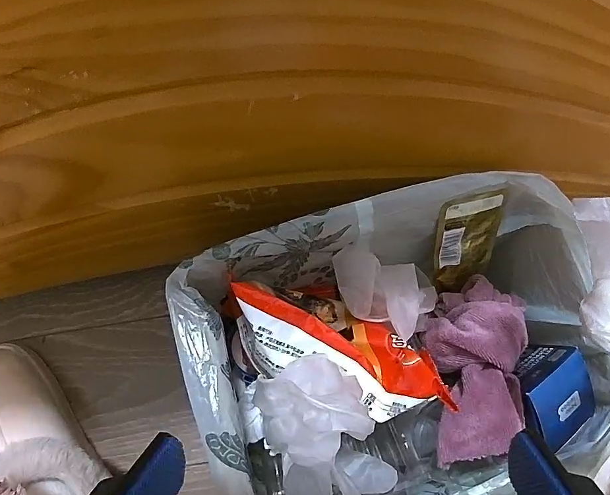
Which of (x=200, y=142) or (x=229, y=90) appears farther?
(x=200, y=142)

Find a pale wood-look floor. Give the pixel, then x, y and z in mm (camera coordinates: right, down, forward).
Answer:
(20, 315), at (-295, 53, 341)

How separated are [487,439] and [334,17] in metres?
0.23

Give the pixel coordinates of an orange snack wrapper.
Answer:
(350,348)

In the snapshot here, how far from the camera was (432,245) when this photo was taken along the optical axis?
0.851 ft

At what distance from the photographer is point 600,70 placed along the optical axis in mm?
148

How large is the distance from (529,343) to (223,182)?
24.7 centimetres

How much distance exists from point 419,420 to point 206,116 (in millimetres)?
205

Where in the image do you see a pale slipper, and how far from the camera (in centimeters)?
[20, 407], 26.0 centimeters

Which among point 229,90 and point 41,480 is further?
point 41,480

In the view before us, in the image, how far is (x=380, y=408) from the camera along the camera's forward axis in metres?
0.20

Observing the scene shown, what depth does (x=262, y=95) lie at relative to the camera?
0.524ft

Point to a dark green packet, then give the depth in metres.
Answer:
(465,239), 0.264 metres

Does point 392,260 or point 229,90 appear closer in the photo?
point 229,90

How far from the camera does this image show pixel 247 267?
0.21 meters

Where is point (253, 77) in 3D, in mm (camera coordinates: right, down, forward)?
(-21, -67, 149)

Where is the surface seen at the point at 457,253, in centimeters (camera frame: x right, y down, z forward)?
(10.5, 0.2, 26.9)

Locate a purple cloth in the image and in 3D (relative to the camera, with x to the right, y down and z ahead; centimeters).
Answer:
(475, 354), at (10.6, 6.4, 23.0)

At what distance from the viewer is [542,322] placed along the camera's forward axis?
0.26 meters

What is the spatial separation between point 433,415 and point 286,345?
0.341 feet

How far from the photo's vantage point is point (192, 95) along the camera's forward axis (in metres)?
0.15

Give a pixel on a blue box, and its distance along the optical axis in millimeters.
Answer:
(558, 391), 215 millimeters

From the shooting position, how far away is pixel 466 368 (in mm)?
228
